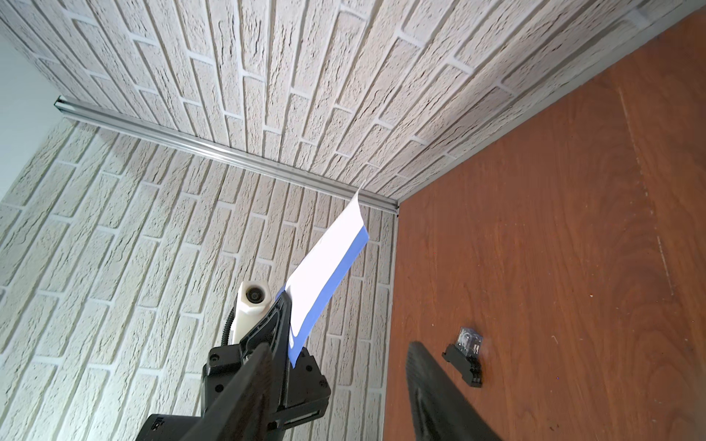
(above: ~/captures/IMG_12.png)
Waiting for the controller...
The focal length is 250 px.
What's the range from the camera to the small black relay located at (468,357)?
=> 39.3cm
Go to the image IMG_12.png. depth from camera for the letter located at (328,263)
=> 16.1cm
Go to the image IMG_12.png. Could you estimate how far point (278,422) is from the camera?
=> 19.2cm
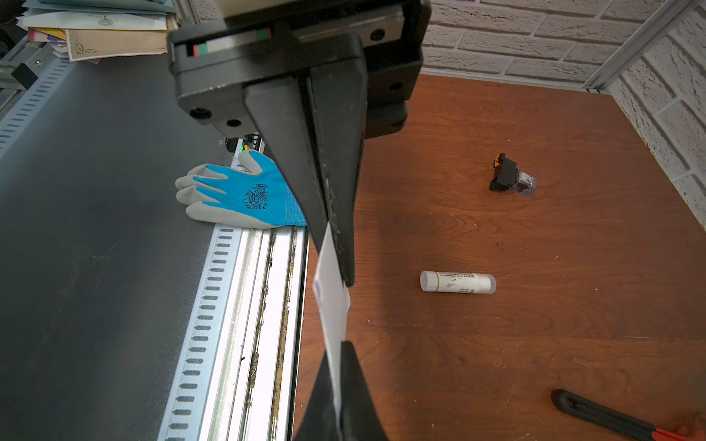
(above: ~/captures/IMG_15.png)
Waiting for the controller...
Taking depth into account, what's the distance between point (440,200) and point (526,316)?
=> 19.6cm
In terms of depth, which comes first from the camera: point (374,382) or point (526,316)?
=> point (374,382)
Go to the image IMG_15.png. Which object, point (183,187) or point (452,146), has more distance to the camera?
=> point (452,146)
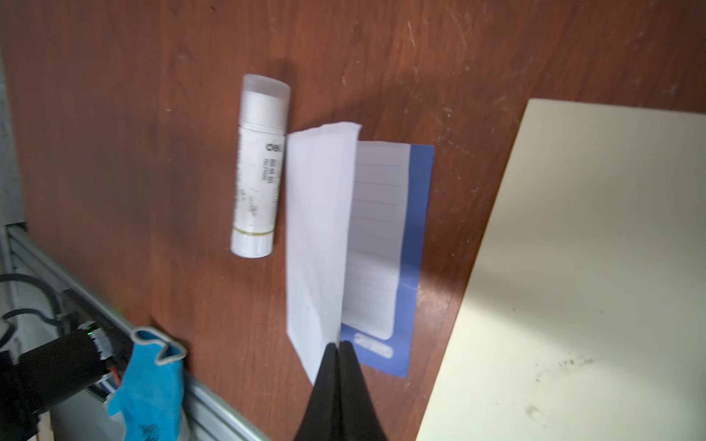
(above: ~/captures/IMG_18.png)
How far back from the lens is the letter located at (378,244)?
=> 13.9cm
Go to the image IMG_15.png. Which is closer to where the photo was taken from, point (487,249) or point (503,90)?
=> point (487,249)
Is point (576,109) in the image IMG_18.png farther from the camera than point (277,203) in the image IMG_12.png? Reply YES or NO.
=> NO
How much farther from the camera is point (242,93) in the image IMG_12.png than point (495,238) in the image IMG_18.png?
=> 41.0cm
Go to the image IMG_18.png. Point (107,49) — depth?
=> 22.1cm
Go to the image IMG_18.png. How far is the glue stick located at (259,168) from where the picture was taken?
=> 14.0cm
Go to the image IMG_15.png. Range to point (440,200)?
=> 42.2cm
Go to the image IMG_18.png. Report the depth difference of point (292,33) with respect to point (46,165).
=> -17.8cm
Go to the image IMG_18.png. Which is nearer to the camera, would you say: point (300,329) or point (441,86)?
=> point (441,86)
